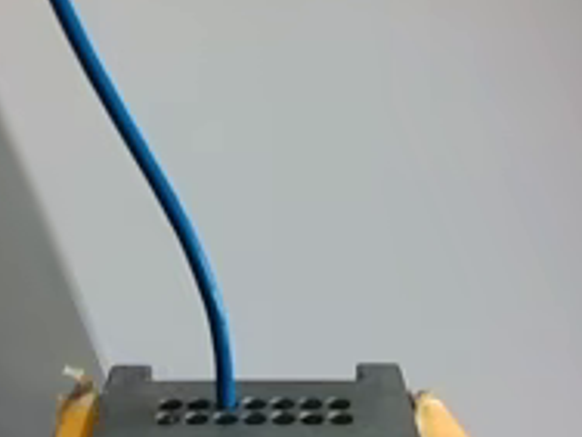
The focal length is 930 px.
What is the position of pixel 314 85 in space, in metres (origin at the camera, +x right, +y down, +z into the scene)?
(0.009, -0.051, 0.369)

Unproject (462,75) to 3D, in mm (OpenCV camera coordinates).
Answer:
(72, -59, 405)

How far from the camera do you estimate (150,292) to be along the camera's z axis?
326 mm

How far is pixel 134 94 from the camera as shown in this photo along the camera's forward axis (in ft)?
1.113

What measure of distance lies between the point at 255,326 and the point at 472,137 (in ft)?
0.419

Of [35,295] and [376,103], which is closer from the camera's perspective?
[35,295]

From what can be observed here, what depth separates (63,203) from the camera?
0.320 m

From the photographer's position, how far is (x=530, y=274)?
0.406m

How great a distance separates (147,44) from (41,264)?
91 mm

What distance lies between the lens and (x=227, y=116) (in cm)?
35.1

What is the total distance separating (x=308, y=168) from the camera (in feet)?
1.192

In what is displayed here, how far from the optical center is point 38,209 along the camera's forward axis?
312 mm

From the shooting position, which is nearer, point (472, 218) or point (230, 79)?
point (230, 79)

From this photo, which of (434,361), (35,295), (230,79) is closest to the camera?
(35,295)

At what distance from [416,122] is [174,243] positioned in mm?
118

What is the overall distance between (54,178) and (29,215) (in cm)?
1.7

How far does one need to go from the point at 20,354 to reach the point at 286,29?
160 mm

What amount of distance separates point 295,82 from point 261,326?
95 mm

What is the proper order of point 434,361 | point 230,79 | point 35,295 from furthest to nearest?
point 434,361 → point 230,79 → point 35,295

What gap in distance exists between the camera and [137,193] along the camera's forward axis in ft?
1.087

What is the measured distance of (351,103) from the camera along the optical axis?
1.232ft

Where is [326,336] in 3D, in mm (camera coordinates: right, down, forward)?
(14, 46, 360)
